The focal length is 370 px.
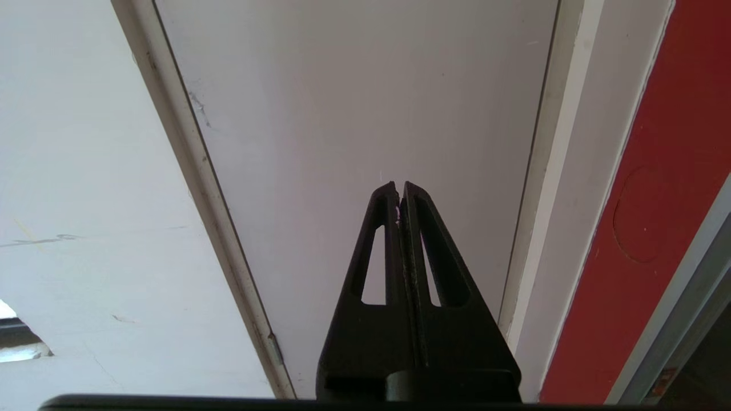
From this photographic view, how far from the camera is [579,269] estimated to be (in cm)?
68.6

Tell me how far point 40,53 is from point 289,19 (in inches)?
12.07

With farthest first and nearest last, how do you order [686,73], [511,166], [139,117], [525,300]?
[525,300], [511,166], [139,117], [686,73]

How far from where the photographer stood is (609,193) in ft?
1.918

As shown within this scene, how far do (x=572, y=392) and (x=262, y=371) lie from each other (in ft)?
2.177

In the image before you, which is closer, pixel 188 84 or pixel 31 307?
pixel 188 84

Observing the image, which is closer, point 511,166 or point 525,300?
point 511,166

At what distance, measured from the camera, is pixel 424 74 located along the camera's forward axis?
1.711ft

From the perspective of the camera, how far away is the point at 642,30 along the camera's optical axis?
0.463 meters

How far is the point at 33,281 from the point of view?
2.175 feet

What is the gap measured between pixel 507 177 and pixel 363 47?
1.038 feet

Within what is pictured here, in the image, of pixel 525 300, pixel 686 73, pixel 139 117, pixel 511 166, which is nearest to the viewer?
pixel 686 73

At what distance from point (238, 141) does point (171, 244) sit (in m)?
0.222

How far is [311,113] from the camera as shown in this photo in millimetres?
544

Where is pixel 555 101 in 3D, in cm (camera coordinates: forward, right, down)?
(54.8, 28.2, -16.2)

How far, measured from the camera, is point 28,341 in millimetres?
775

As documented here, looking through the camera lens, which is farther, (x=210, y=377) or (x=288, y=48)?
(x=210, y=377)

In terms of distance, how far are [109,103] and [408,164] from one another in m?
0.428

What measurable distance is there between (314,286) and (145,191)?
1.116 feet

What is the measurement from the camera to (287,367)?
88.3cm

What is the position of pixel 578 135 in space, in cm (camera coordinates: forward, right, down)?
(54.3, 31.3, -11.1)

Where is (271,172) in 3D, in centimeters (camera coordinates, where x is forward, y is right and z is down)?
(59.5, -14.8, -6.1)

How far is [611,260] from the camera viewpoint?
0.599 meters
